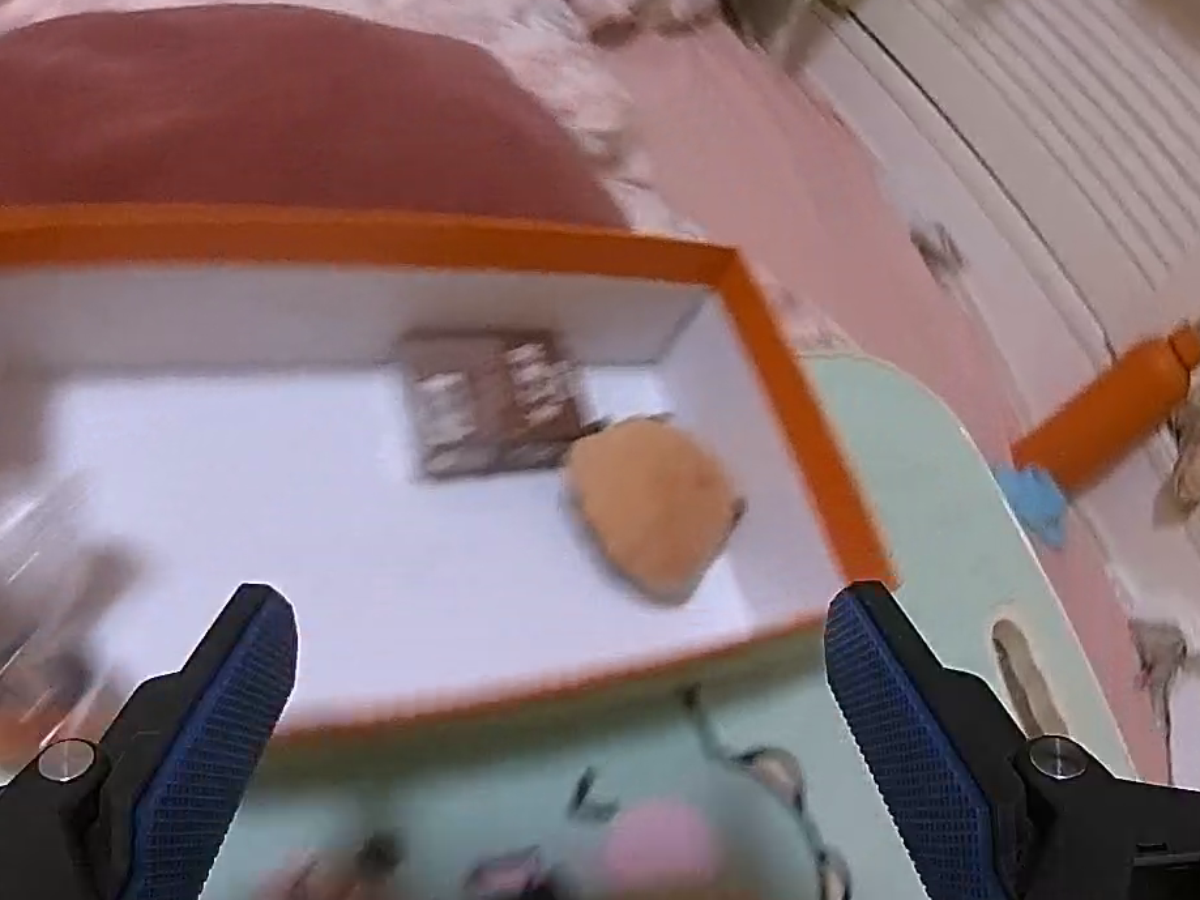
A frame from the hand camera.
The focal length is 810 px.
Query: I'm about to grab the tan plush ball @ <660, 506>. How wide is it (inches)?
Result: 2
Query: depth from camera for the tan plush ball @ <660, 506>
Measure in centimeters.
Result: 24
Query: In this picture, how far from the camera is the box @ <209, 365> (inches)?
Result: 9
